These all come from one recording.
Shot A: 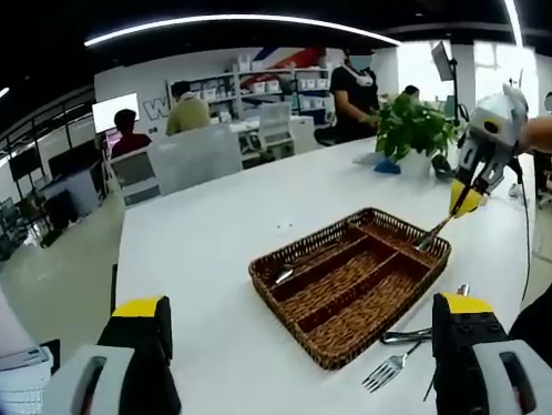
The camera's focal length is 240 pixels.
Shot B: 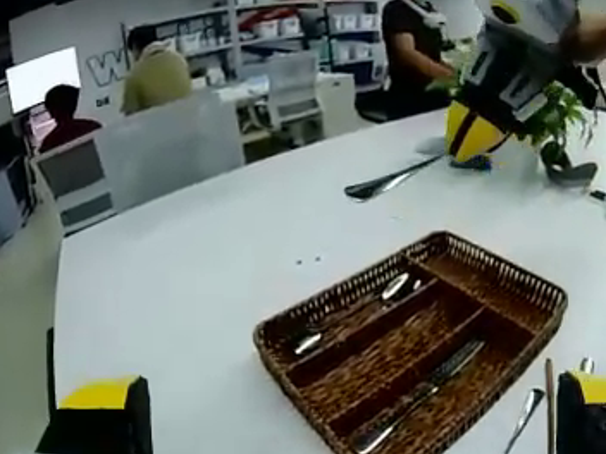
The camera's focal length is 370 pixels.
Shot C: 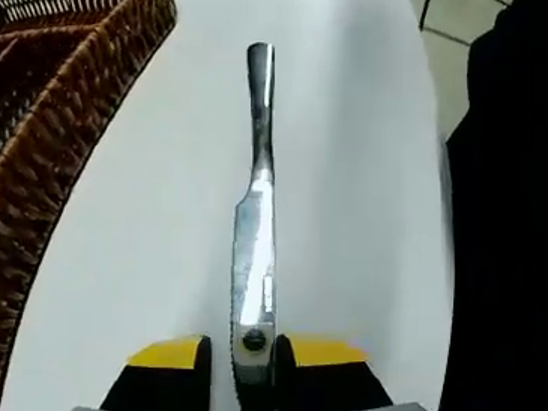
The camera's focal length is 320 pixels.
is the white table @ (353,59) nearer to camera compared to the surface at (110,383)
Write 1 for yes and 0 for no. 0
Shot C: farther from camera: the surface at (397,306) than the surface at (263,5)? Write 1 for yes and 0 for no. 0
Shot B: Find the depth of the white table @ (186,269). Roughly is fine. roughly 67 cm
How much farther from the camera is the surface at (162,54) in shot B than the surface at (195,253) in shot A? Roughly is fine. 140 cm
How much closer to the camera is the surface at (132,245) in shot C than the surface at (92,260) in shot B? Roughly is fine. 63 cm
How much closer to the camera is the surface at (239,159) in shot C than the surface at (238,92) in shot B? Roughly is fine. 283 cm
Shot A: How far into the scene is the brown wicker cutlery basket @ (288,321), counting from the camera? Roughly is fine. roughly 32 cm
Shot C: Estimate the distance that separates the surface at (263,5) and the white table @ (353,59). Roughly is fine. roughly 10 cm
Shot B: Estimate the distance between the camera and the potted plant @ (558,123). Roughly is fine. roughly 62 cm
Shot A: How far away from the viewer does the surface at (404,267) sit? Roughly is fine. roughly 40 cm
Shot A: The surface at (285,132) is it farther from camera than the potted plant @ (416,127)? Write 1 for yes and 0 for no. 1
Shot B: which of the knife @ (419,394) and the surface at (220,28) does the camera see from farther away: the surface at (220,28)
